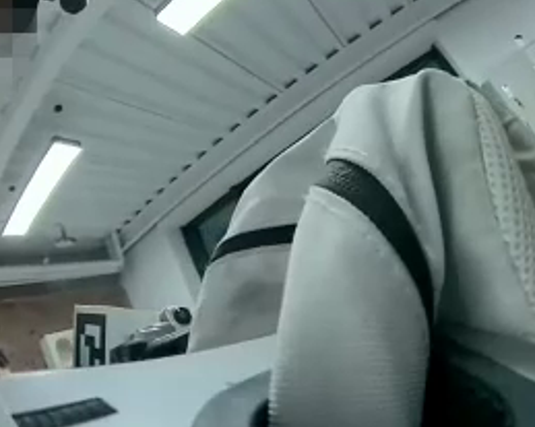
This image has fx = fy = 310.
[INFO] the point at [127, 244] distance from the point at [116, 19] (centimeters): 308
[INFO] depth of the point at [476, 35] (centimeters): 203
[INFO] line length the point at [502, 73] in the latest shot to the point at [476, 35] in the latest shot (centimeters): 77
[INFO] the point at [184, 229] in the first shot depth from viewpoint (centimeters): 414
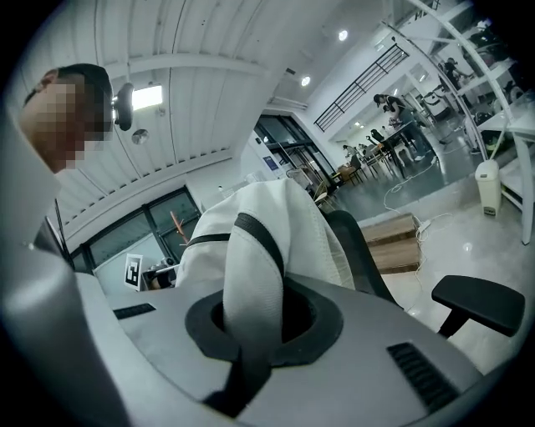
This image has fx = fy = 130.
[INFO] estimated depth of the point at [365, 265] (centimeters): 37
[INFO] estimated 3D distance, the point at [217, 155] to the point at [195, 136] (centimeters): 81
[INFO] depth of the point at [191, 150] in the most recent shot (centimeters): 216
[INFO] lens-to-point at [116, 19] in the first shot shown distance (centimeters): 171
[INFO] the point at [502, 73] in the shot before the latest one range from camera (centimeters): 158
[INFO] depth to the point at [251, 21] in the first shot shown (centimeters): 206
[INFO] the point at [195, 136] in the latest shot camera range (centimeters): 190
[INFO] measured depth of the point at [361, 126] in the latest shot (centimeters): 466
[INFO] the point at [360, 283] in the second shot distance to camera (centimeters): 37
